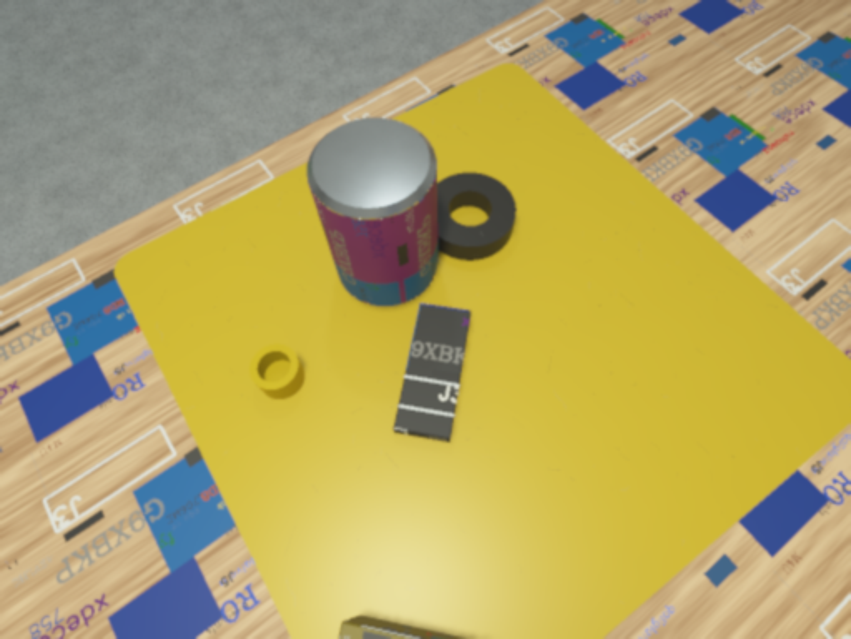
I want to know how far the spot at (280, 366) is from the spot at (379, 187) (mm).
144 mm
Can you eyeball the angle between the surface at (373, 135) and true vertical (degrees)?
90 deg
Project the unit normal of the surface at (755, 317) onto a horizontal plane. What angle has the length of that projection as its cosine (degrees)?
90 deg
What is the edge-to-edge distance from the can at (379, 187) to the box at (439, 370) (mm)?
7 mm
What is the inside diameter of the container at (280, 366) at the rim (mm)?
21 mm
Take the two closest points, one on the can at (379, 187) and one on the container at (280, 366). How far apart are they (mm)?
58 mm
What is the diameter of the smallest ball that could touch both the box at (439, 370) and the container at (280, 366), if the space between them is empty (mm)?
66 mm
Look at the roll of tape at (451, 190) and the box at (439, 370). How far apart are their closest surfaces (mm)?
45 mm
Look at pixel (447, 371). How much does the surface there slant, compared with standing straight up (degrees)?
90 deg
